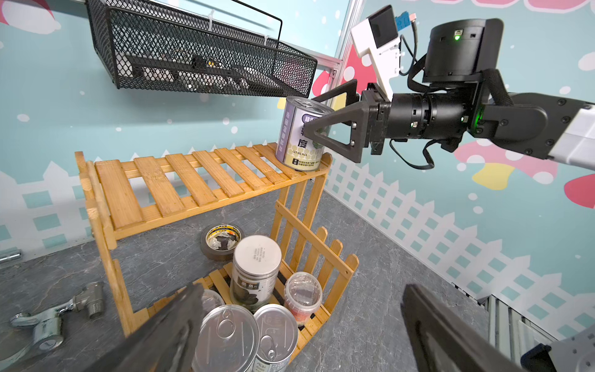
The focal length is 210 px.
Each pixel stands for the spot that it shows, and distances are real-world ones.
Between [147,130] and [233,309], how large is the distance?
16.00 inches

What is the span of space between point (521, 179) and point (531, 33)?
0.314 metres

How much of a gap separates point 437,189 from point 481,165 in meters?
0.124

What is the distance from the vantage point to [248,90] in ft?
1.311

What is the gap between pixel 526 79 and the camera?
483 mm

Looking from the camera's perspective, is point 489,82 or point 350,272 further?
point 350,272

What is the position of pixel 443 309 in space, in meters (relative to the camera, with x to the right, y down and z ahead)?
(0.052, 0.044, 0.075)

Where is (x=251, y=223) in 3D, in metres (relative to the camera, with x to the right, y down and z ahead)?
(-0.141, 0.117, 0.601)

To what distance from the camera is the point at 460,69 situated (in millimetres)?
232

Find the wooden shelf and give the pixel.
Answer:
[180, 187]

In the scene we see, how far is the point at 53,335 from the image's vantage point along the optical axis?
285mm

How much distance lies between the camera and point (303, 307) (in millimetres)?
342

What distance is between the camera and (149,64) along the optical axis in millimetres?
299

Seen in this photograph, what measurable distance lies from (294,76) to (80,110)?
1.333ft

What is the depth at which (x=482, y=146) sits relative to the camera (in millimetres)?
556

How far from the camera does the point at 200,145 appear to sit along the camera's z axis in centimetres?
56.0

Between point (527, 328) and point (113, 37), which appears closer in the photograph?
point (113, 37)

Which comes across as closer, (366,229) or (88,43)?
(88,43)
